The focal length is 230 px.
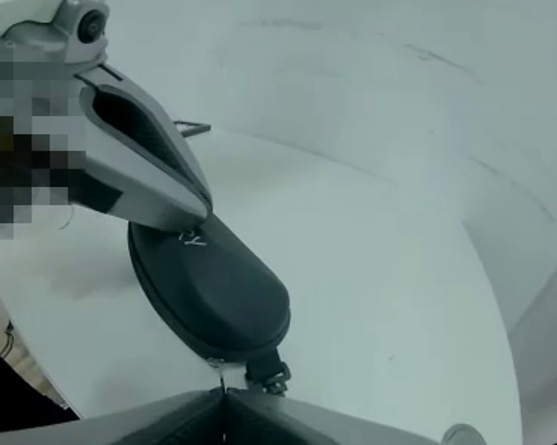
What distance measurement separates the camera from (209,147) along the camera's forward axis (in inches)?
18.71

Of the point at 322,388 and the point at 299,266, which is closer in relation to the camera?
the point at 322,388

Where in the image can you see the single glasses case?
(207,284)

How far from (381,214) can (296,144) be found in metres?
0.293

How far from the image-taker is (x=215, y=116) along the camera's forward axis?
0.622 meters

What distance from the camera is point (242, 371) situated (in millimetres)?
118

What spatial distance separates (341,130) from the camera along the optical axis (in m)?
0.524

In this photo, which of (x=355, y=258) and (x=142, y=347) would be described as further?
(x=355, y=258)

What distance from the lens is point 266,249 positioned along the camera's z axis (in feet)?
0.753

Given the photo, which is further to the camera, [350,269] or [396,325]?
[350,269]

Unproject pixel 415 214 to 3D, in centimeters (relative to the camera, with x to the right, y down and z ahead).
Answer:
(25.9, -2.3, 42.4)

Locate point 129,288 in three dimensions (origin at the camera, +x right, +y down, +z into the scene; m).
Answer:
(-0.118, 0.049, 0.149)

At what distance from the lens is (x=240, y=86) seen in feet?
1.850

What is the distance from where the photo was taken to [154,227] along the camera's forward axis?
108 mm

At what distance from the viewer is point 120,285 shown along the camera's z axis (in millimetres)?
149

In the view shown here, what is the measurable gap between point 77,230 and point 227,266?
21.3 centimetres

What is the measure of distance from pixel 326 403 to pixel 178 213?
0.465ft

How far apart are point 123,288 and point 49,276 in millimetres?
87
